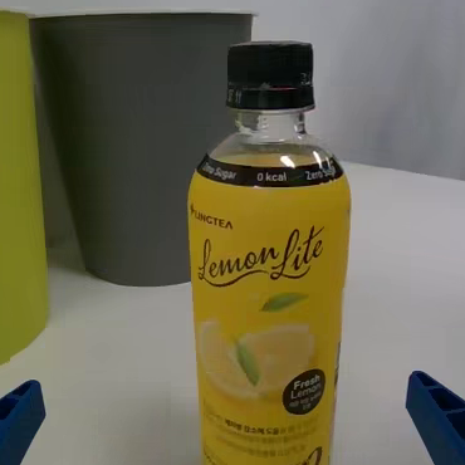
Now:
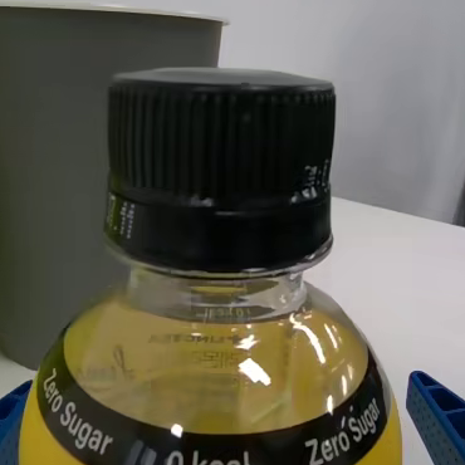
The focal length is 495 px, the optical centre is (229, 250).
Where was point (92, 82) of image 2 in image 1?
[165, 63]
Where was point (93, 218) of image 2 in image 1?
[165, 162]
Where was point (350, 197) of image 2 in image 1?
[368, 165]
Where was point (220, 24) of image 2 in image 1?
[251, 16]
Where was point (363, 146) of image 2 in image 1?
[380, 117]
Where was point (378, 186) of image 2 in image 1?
[396, 154]
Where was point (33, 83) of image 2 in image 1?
[125, 65]
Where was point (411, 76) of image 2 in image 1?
[424, 50]
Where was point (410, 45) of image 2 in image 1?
[421, 21]
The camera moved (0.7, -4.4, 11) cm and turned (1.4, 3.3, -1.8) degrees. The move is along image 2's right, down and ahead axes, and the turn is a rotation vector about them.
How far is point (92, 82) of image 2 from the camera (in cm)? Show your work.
Match in image 1: (165, 63)
Lens distortion: small
Corrected for the turn = (165, 63) rotated by (-1.4, -3.3, 1.8) degrees = (142, 73)
Disparity in x = 142 - 92 = 50 px
Pixels from centre = 142 - 229 = -87 px
Depth = (focal length * move right - pixels from centre * move ahead) / disparity = (495 * 0.7 - (-87) * 11) / 50 = (346.5 - (-957)) / 50 = 1303.5 / 50 = 26.1 cm
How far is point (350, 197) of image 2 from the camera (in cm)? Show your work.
Match in image 1: (368, 165)
Lens distortion: small
Corrected for the turn = (368, 165) rotated by (-1.4, -3.3, 1.8) degrees = (340, 182)
Disparity in y = 182 - 197 = -15 px
Pixels from centre = 182 - 250 = -68 px
Depth = (focal length * move down - pixels from centre * move ahead) / disparity = (495 * (-4.4) - (-68) * 11) / (-15) = (-2178 - (-748)) / (-15) = -1430 / (-15) = 95.3 cm
